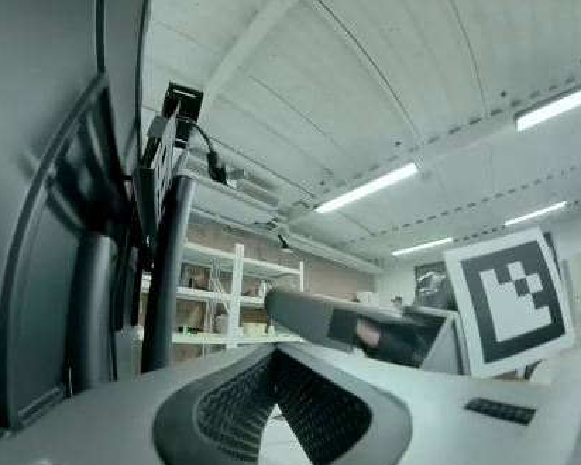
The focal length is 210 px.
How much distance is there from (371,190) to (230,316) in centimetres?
193.3

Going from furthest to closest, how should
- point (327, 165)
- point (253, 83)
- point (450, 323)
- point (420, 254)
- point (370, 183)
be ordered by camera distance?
point (420, 254), point (327, 165), point (370, 183), point (253, 83), point (450, 323)

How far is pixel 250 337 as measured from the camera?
6.711ft

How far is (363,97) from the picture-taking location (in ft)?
5.28

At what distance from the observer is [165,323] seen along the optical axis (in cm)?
30.2

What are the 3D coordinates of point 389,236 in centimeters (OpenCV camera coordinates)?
(200.2, 5.8, 412.6)

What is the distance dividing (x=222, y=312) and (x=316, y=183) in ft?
6.70

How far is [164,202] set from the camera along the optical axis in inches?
13.92

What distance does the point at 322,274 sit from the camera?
4.35 meters

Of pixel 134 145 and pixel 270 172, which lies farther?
pixel 270 172

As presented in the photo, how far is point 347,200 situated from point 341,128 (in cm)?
79.5

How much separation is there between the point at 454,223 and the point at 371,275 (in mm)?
3036

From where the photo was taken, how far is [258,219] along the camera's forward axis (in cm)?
291.7

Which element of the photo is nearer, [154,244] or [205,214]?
[154,244]

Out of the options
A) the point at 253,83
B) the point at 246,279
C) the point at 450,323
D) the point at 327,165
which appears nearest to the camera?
the point at 450,323

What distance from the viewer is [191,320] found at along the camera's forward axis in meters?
2.16

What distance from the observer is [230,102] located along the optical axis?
161.7 centimetres

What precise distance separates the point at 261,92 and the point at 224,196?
1229 mm

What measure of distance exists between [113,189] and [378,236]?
4.57 m

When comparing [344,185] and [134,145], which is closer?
[134,145]

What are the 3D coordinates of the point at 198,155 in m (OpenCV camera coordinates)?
(-1.001, -0.860, 2.152)

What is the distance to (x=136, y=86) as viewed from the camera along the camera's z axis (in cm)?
28.1

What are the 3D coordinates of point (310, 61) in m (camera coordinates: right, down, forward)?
(0.168, -1.253, 1.336)
